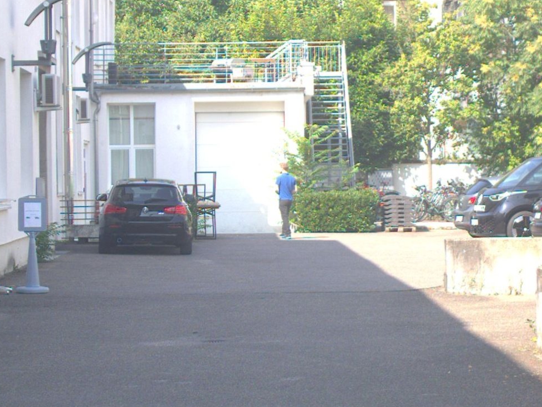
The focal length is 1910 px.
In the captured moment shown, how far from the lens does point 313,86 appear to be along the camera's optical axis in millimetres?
51298

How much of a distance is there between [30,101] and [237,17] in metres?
50.2

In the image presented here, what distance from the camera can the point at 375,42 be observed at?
63293 millimetres

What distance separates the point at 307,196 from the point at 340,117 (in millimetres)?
13632

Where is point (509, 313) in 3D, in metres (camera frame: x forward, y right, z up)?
(20.32, 2.53, -1.15)

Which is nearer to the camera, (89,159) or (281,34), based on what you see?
(89,159)

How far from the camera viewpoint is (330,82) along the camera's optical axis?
5167 centimetres

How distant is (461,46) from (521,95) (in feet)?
7.78

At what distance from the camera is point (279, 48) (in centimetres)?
6420

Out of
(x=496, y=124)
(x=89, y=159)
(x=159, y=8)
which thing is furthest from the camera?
(x=159, y=8)

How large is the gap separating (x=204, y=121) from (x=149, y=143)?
1672 mm

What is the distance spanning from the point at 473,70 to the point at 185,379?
1781 inches

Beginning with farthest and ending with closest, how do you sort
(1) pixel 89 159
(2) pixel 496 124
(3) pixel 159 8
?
(3) pixel 159 8 → (2) pixel 496 124 → (1) pixel 89 159

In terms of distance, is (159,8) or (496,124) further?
(159,8)

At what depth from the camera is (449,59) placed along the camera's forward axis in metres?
57.4

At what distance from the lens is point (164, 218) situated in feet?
117

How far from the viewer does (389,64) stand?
62.8m

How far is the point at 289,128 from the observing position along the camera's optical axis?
52261 mm

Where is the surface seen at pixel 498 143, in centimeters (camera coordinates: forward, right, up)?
(5964, 707, 187)

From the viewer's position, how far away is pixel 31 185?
2891 cm

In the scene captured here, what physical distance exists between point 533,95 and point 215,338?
132 feet

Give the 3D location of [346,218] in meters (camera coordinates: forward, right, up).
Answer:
(49.56, 1.97, -0.39)
